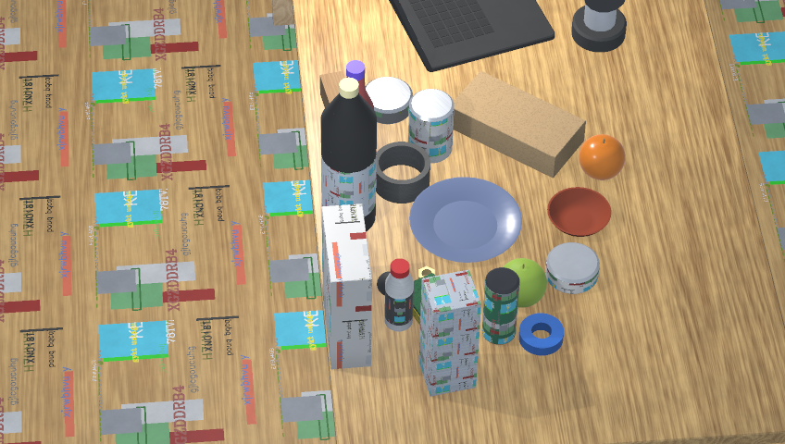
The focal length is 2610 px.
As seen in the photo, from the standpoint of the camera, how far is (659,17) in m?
4.563

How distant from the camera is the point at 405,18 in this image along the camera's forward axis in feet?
14.237

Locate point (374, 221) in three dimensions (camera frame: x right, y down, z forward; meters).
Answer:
(-0.029, -0.001, 4.244)

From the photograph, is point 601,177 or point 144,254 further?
point 144,254

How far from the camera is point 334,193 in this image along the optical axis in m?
4.154

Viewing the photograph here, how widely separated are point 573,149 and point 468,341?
53.7 centimetres

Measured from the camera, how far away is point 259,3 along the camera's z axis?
5464 millimetres

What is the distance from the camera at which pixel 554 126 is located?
431.9 centimetres

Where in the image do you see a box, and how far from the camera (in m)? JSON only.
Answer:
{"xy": [346, 286], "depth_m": 3.896}

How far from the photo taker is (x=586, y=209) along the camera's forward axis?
4264 mm

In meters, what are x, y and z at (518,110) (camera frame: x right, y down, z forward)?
(0.210, -0.186, 4.341)

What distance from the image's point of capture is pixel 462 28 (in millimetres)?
4520

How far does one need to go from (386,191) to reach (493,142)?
21.2cm

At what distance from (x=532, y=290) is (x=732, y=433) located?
0.384 metres

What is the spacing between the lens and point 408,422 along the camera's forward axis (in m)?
3.984

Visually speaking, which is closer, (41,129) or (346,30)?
(346,30)

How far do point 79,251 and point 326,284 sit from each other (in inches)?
44.25

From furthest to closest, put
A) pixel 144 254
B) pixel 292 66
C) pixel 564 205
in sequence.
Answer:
pixel 292 66, pixel 144 254, pixel 564 205
